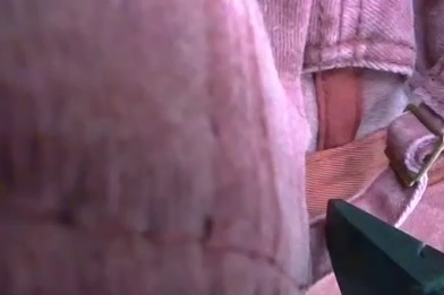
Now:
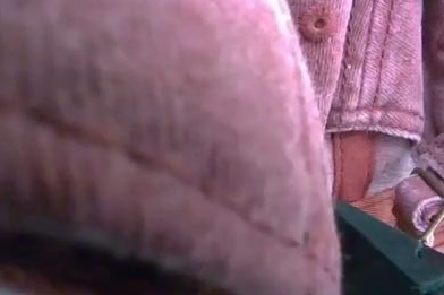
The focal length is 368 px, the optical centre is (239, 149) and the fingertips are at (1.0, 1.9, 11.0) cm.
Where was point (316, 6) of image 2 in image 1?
out of view
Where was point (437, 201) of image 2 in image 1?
[431, 140]
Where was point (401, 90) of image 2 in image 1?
[387, 18]
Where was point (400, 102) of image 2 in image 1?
[386, 32]
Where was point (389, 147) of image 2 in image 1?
[377, 84]
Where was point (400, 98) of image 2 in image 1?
[386, 28]
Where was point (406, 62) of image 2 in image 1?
out of view
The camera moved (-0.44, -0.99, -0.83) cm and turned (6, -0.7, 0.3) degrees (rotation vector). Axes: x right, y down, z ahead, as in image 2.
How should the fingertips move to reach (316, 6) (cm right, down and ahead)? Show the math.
In image 1: out of view, so can't triangulate
Depth ≈ 11.0 cm
Right of the camera = (x - centre x) · depth / focal length = (316 - 239) · 11.0 / 368 = 2.3 cm
Down from the camera = (y - centre y) · depth / focal length = (6 - 149) · 11.0 / 368 = -4.3 cm
Offset = (right, down, depth) - fingertips = (2.3, -4.3, 11.0) - (1.0, 1.9, 11.0) = (1.3, -6.2, 0.0) cm
If I closed now, would that point be between the fingertips? no
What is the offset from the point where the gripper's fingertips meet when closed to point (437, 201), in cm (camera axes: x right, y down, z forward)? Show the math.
In image 1: (431, 140)
Lens distortion: small
Without the rotation = (431, 140) rotated by (-6, 0.7, -0.3) degrees = (437, 178)
Shift in y = 178 - 201 = -23 px
Pixels from centre = 178 - 149 = 29 px
Depth = (focal length · move down - pixels from centre · move ahead) / shift = (368 · (-0.99) - 29 · (-0.83)) / (-23) = (-364.32 - (-24.07)) / (-23) = -340.25 / (-23) = 14.8 cm
Right of the camera = (x - centre x) · depth / focal length = (437 - 239) · 14.8 / 368 = 8.0 cm
Down from the camera = (y - centre y) · depth / focal length = (201 - 149) · 14.8 / 368 = 2.1 cm
Offset = (right, down, depth) - fingertips = (8.0, 2.1, 14.8) - (1.0, 1.9, 11.0) = (7.0, 0.2, 3.8) cm
If I closed now, would that point be between the fingertips? no
